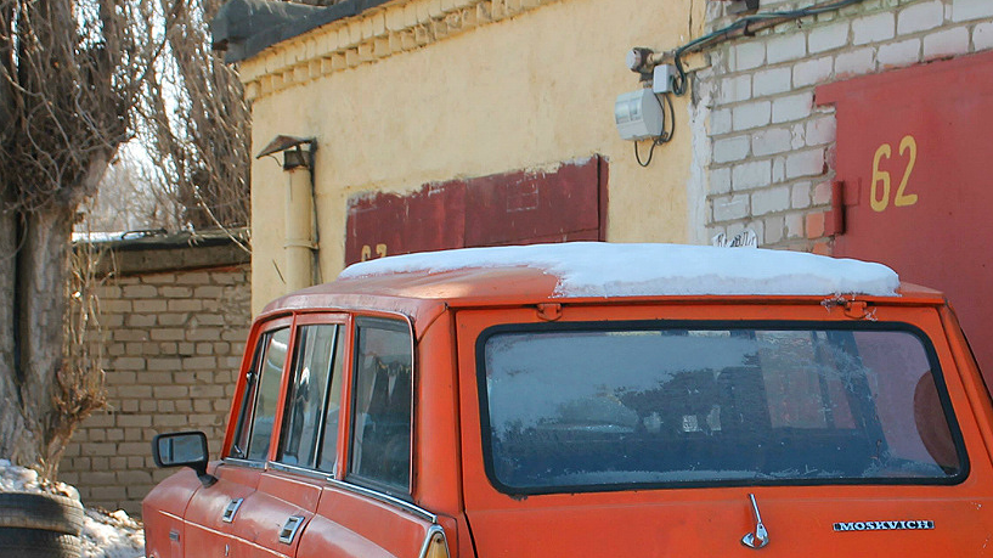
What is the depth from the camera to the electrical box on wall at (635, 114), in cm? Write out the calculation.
Edge pixels: (640, 88), (640, 140)
Actual size across the line of sight ≈ 30.2 cm
Size in the image = 140 - 88 = 52 px
Focal length ≈ 1670 px
Distance from the camera = focal length × actual size / size in the image = 1670 × 30.2 / 52 = 969.9 cm
